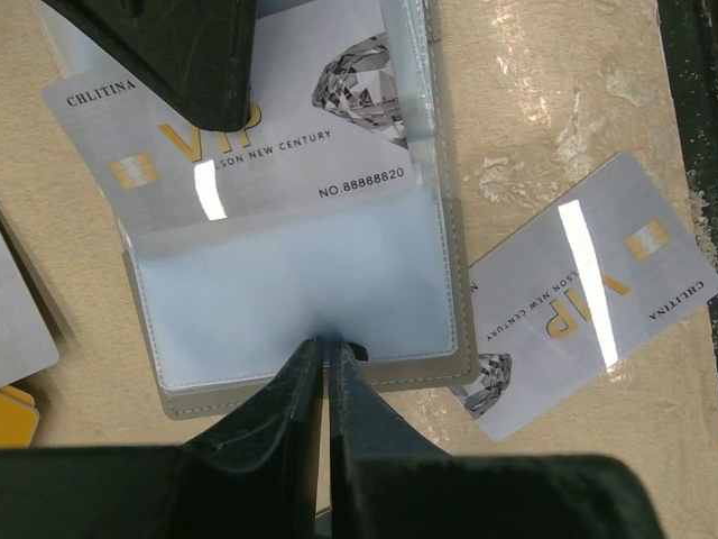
Question: the spot at pixel (323, 391) further than 4 inches from cam
Answer yes or no.
Answer: yes

Question: Pick the farther one: the spot at pixel (160, 271) or the spot at pixel (333, 26).
Answer: the spot at pixel (160, 271)

Question: The spot at pixel (357, 399) nearer to the lens than the spot at pixel (46, 352)? Answer yes or no.
Answer: yes

Question: Not the pixel distance, the real one: how far is the spot at pixel (46, 352) from the spot at pixel (160, 271)?
Answer: 1.8 inches

